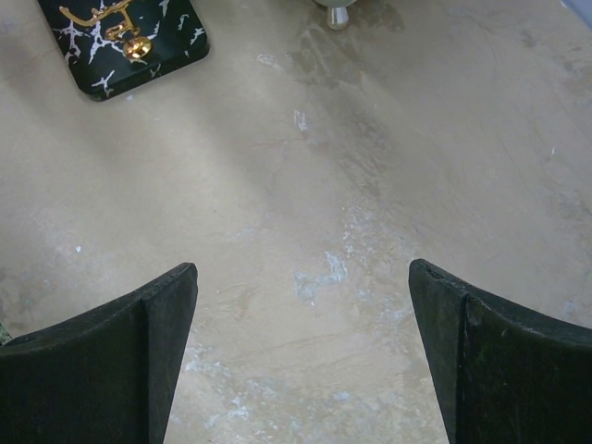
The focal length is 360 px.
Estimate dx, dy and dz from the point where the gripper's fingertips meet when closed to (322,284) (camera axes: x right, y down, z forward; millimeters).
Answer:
(22, 43, 219)

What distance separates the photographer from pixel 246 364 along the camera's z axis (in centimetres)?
35.4

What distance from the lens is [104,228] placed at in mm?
362

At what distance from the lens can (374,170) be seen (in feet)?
1.272

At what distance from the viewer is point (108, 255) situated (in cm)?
35.9

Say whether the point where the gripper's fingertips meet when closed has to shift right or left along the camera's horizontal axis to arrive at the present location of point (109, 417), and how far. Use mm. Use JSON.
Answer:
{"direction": "left", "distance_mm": 44}

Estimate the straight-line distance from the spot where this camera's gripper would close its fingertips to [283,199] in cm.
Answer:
23.3

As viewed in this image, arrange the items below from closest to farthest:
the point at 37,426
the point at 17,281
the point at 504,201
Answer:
1. the point at 37,426
2. the point at 17,281
3. the point at 504,201

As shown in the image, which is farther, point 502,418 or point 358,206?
point 358,206

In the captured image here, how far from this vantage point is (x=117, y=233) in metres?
0.362

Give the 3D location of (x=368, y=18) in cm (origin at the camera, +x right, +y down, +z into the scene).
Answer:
(7.6, -23.8, 41.1)

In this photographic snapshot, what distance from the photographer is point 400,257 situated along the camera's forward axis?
37.8cm

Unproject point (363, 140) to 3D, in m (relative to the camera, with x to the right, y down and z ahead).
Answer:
(0.066, -0.093, 0.391)

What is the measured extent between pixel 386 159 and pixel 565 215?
20.9 cm

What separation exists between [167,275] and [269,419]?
0.915 ft

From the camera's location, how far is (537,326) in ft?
0.254

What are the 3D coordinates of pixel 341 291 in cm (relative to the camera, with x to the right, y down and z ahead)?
(4.0, 6.6, 36.9)

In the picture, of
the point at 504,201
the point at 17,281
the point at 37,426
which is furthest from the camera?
the point at 504,201

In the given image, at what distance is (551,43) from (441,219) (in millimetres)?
258

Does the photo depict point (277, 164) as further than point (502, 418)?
Yes

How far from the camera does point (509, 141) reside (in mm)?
403

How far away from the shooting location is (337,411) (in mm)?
354

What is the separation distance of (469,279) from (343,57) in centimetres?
27.7

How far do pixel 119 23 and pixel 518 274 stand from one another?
0.493 meters

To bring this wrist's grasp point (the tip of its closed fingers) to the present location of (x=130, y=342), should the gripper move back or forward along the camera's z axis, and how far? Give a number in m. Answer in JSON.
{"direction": "back", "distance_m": 0.056}

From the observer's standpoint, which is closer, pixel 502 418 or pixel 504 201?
pixel 502 418

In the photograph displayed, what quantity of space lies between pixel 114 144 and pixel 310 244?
0.228 meters
